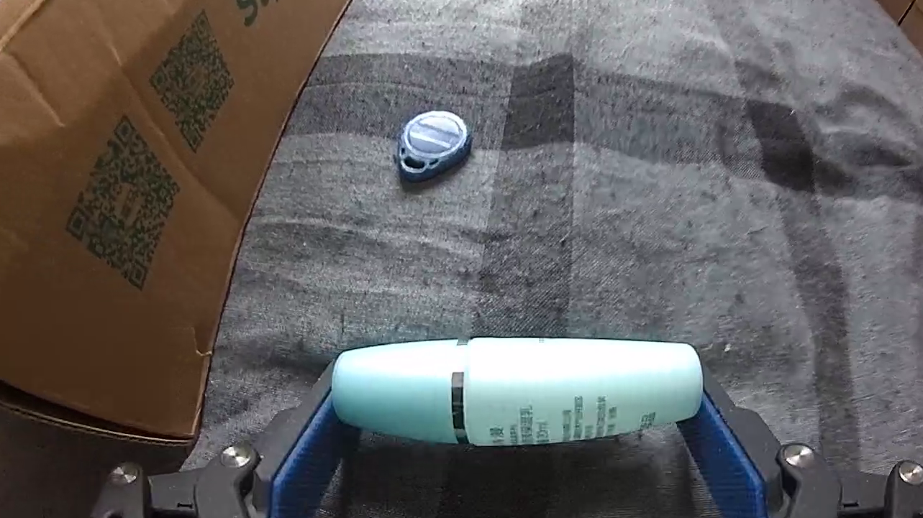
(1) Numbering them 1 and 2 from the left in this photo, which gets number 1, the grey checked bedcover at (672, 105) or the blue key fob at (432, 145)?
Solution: The blue key fob.
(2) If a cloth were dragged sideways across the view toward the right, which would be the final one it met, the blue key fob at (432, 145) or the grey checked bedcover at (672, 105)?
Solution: The grey checked bedcover.
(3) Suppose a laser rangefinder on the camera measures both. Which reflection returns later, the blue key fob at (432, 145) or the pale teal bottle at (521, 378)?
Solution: The blue key fob.
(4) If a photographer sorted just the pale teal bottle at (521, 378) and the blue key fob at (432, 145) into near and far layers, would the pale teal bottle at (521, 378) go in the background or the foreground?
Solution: The foreground.
